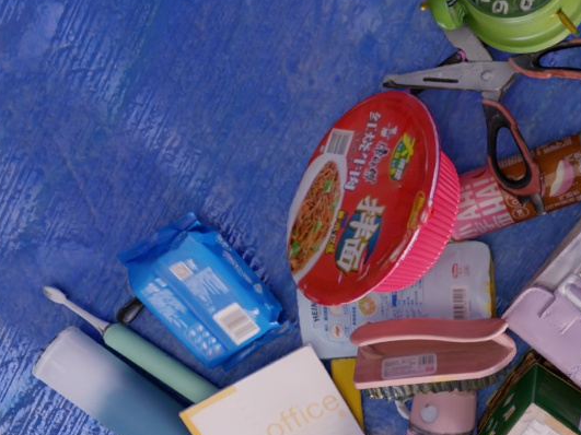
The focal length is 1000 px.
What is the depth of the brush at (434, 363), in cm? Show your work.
Edge pixels: (355, 365), (517, 350)
Real span across the line of sight ≈ 14.5 cm
Span in pixels = sqrt((517 - 355)^2 + (365 - 350)^2) = 163 px
Depth = focal length * real span / span in pixels = 1000 * 14.5 / 163 = 89.0 cm
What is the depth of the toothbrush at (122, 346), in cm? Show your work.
Edge pixels: (43, 287), (207, 396)
Real span across the line of sight ≈ 19.8 cm
Span in pixels = sqrt((207 - 43)^2 + (396 - 287)^2) = 197 px
Depth = focal length * real span / span in pixels = 1000 * 19.8 / 197 = 100.5 cm
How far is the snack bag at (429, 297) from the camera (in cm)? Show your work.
Edge pixels: (300, 328), (493, 273)
Real span across the line of sight ≈ 18.9 cm
Span in pixels = sqrt((493 - 300)^2 + (328 - 273)^2) = 201 px
Depth = focal length * real span / span in pixels = 1000 * 18.9 / 201 = 94.0 cm
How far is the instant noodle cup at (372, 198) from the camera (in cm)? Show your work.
Edge pixels: (384, 90), (384, 292)
Real span across the line of sight ≈ 17.4 cm
Span in pixels = 292 - 90 = 202 px
Depth = focal length * real span / span in pixels = 1000 * 17.4 / 202 = 86.1 cm
